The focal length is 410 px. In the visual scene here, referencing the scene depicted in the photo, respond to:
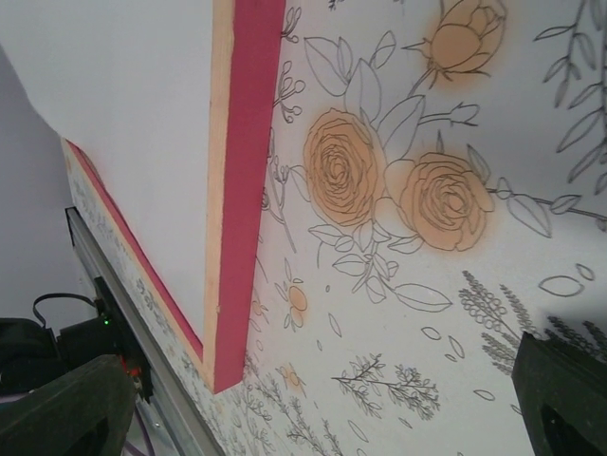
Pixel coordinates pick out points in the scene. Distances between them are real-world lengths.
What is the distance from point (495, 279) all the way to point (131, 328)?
464mm

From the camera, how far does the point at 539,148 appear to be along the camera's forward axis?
8.4cm

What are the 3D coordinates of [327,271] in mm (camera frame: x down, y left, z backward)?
(16, -9, -155)

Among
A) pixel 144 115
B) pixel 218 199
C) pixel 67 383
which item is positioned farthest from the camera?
pixel 144 115

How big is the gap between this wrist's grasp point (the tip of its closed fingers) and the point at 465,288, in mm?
44

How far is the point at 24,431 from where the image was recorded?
0.064m

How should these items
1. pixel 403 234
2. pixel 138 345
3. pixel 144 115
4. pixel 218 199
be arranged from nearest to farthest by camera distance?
pixel 403 234 < pixel 218 199 < pixel 144 115 < pixel 138 345

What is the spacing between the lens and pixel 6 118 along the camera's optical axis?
0.616m

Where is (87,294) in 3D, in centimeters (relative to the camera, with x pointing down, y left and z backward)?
(12.4, 40.0, -76.6)

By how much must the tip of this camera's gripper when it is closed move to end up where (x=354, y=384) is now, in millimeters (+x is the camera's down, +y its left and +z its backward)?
(26, -15, -63)

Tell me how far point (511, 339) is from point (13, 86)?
2.398 feet

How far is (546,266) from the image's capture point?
0.089 m

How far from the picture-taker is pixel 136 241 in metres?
0.337

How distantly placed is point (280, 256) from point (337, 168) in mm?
58

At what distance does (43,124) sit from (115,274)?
29.6cm

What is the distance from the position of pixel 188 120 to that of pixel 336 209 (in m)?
0.103

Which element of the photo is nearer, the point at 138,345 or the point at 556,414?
the point at 556,414

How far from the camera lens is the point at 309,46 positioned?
0.134 meters

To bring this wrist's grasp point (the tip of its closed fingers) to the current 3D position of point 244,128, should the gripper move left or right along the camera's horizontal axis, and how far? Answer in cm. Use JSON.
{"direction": "left", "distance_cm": 2.8}

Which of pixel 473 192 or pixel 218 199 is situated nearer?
pixel 473 192

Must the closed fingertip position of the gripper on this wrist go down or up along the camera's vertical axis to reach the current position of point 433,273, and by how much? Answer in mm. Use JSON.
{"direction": "up", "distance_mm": 22}

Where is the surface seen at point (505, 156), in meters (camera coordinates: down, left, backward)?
(-0.016, -0.046, -0.091)

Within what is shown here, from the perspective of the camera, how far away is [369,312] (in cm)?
14.1

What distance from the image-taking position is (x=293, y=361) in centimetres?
19.4

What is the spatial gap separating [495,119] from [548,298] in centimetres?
4.3

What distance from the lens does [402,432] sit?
0.142 m

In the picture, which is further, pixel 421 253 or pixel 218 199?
pixel 218 199
